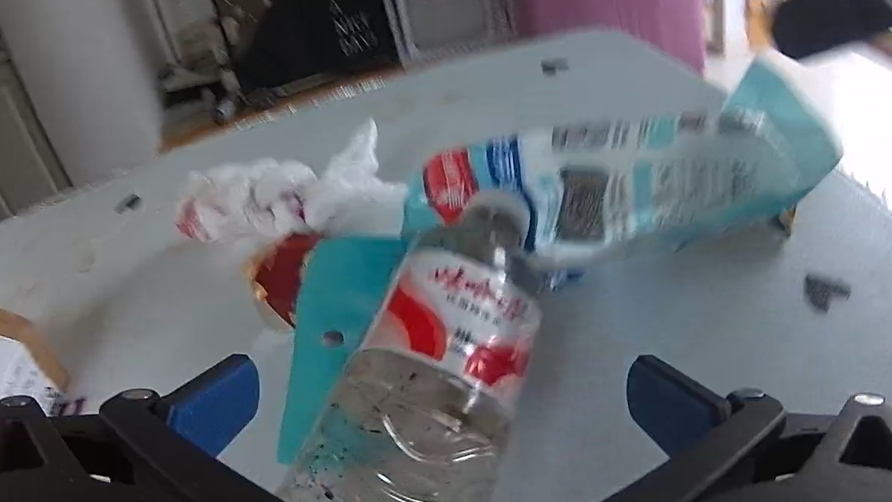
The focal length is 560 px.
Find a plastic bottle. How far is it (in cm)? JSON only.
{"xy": [413, 429], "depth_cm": 15.0}
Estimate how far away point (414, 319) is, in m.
0.176
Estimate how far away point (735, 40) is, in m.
2.106
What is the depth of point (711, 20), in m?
2.067
